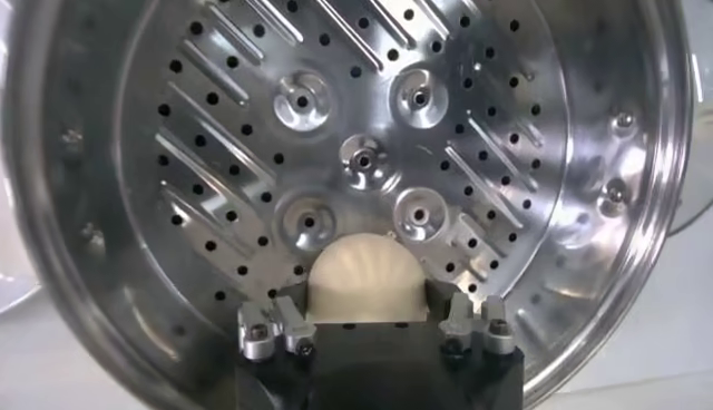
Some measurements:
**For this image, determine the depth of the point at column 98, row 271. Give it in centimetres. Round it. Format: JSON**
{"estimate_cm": 17}

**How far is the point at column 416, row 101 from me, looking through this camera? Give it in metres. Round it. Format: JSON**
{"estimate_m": 0.23}

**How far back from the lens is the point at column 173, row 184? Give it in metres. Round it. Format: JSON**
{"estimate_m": 0.22}

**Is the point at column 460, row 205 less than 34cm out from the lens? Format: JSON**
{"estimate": true}

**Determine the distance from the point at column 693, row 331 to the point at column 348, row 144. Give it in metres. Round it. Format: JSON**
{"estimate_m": 0.60}

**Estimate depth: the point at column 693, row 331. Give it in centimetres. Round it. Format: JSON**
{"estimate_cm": 52}

